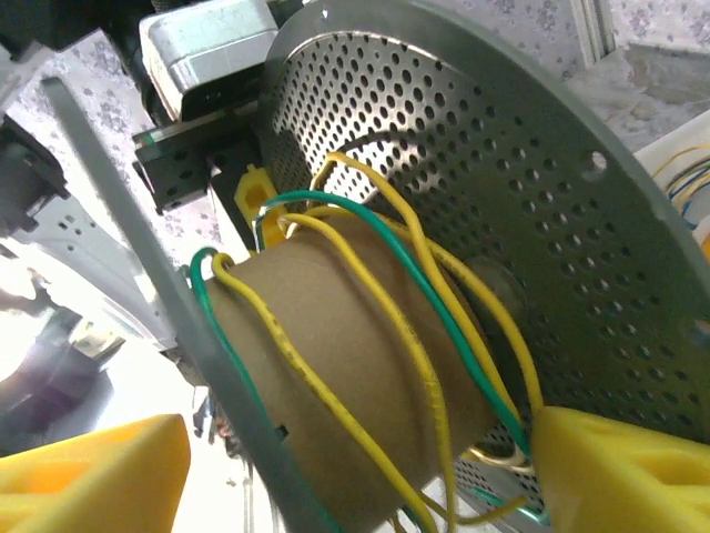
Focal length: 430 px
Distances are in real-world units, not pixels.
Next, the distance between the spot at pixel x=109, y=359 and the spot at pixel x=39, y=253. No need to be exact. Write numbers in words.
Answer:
six hundred millimetres
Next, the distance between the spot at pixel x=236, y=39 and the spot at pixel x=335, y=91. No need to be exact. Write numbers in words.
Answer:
fifty-three millimetres
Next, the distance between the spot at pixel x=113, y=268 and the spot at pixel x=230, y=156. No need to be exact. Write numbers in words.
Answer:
three hundred thirty-four millimetres
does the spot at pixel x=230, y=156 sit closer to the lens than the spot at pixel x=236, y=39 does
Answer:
no
